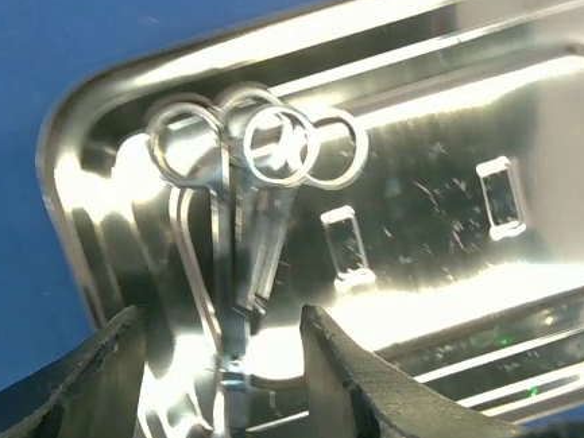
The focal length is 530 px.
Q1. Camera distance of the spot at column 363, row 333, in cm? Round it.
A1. Approx. 20 cm

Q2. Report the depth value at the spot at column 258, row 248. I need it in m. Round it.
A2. Approx. 0.19 m

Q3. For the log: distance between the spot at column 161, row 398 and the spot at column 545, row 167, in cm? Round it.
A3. Approx. 16 cm

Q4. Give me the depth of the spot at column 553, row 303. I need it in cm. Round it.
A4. Approx. 20 cm

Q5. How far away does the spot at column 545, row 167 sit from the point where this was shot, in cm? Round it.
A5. Approx. 20 cm

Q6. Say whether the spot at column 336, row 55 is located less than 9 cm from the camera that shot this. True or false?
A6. False

